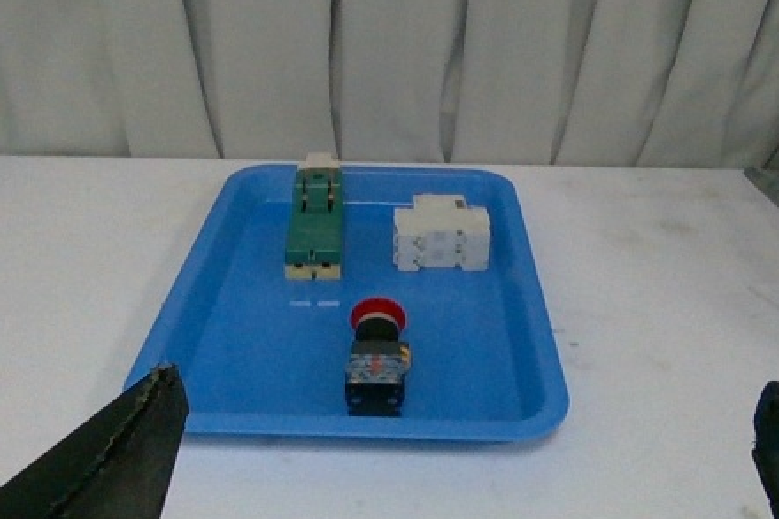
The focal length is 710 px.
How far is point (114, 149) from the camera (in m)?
0.73
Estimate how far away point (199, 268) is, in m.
0.52
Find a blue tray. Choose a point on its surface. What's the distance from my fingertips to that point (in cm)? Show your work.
Where the fingertips would meet: at (456, 375), depth ≈ 10.2 cm
Blue tray: at (259, 340), depth ≈ 50.2 cm
Forward = object depth − fingertip depth = 50.2 − 10.2 = 40.0 cm
Right of the fingertips ≈ -10.5 cm
Down from the fingertips ≈ 6.0 cm
Straight-line distance = √(forward² + right² + down²) = √(40.0² + (-10.5)² + 6.0²) = 41.8 cm
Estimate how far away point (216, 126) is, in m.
0.72
